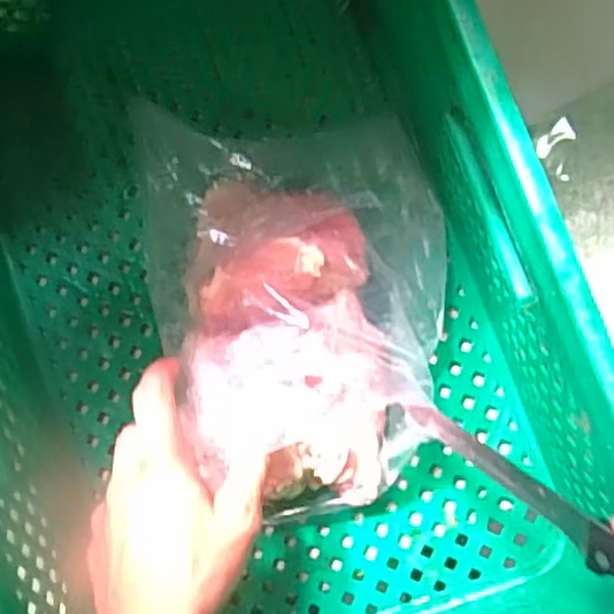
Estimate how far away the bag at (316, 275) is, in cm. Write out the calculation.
Edge pixels: (286, 136), (286, 517)
Actual size: about 24.6 cm
Size in the image = 517 - 136 = 381 px
Focal length: about 750 px
Distance = focal length * actual size / size in the image = 750 * 24.6 / 381 = 48.4 cm
